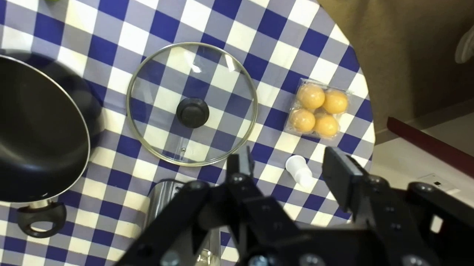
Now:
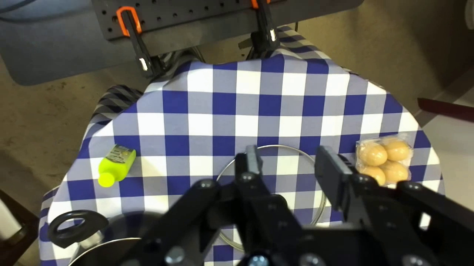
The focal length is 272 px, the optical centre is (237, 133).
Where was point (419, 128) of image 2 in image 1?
[367, 96]
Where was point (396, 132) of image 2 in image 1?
[344, 90]
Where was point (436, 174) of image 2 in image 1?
[367, 152]
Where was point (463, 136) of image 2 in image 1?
[412, 160]
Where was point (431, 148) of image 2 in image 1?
[372, 124]
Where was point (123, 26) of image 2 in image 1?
out of view
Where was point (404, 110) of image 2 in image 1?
[360, 72]
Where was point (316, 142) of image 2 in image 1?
[263, 67]
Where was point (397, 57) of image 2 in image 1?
[386, 68]
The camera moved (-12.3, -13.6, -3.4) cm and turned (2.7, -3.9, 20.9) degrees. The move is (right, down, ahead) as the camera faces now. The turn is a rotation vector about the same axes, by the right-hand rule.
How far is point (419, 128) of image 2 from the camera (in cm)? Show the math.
Same point in image 1: (367, 96)
Lens distortion: small
Without the rotation = (367, 96) rotated by (-2.7, 3.9, -20.9) degrees = (368, 59)
Disparity in y = 59 - 128 = -69 px
Pixels from centre = 59 - 133 = -74 px
Depth = (focal length × move down - pixels from centre × move ahead) / disparity = (272 × (-13.6) - (-74) × (-3.4)) / (-69) = (-3699.2 - 251.6) / (-69) = -3950.8 / (-69) = 57.3 cm
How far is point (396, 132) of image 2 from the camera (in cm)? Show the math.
Same point in image 1: (344, 90)
Lens distortion: small
Without the rotation = (344, 90) rotated by (-2.7, 3.9, -20.9) degrees = (344, 63)
Disparity in y = 63 - 132 = -69 px
Pixels from centre = 63 - 133 = -70 px
Depth = (focal length × move down - pixels from centre × move ahead) / disparity = (272 × (-13.6) - (-70) × (-3.4)) / (-69) = (-3699.2 - 238) / (-69) = -3937.2 / (-69) = 57.1 cm
